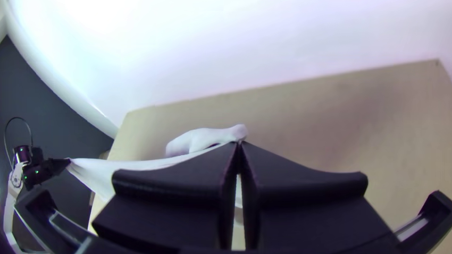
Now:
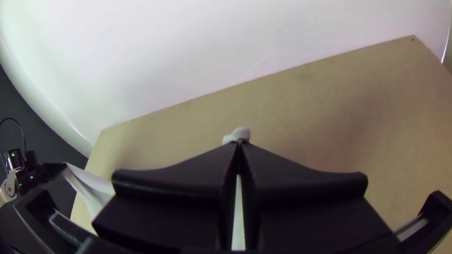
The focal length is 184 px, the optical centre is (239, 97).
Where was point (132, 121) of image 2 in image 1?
[160, 106]
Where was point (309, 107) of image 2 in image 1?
[341, 116]
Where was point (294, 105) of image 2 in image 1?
[328, 112]
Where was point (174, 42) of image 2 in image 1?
[216, 39]
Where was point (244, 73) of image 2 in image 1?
[282, 73]
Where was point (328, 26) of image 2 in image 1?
[363, 41]
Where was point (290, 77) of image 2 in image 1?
[324, 83]
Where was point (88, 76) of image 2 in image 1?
[115, 63]
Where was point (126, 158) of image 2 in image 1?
[158, 145]
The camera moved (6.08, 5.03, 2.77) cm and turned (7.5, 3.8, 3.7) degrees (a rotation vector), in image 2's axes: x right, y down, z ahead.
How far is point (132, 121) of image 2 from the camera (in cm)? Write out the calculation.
Match in image 1: (160, 106)
Lens distortion: too large to triangulate
Depth ≈ 58.4 cm
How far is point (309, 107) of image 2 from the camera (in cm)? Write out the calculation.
Match in image 1: (341, 116)
Lens distortion: too large to triangulate
Depth ≈ 29.4 cm
